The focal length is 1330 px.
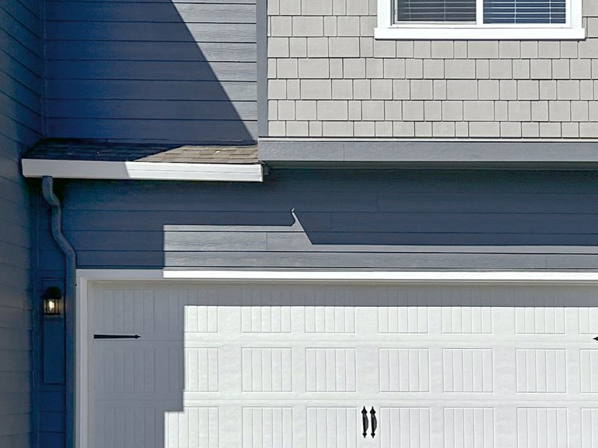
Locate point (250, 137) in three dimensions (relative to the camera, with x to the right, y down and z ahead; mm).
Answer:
(-368, -671, 10417)

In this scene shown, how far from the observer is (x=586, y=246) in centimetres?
950

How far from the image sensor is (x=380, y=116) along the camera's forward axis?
30.7 ft

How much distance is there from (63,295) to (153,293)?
63 cm

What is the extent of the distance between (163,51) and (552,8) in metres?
3.11

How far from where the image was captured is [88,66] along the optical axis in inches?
416

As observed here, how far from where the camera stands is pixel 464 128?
9288mm

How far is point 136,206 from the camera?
9.91m

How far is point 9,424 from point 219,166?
7.38 feet

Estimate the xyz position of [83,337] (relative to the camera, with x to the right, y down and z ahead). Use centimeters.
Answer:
(-154, 81, 994)

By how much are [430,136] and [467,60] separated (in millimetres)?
602

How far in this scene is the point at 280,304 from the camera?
9.91 metres

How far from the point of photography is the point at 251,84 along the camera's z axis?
10.5m

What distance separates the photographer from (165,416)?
9960 millimetres

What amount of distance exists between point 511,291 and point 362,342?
115 cm

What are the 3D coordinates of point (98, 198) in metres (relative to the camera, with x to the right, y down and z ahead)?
(-1.44, -0.19, 9.92)

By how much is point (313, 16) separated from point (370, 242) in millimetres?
1675

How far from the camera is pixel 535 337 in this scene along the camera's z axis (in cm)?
969
